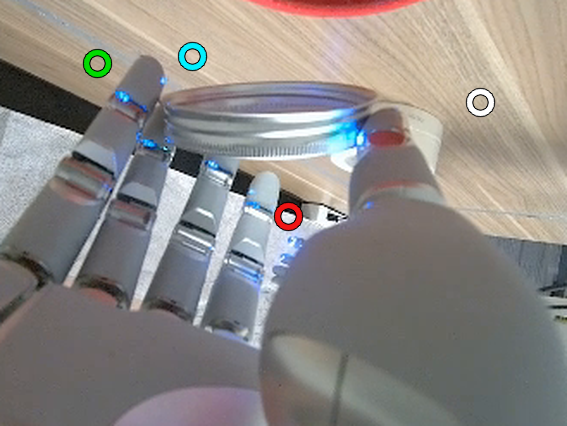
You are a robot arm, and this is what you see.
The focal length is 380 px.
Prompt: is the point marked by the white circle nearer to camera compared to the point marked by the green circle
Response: Yes

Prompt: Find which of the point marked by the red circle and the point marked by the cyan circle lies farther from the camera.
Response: The point marked by the red circle

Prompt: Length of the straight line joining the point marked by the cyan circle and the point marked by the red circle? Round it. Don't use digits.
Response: Sixty-one centimetres

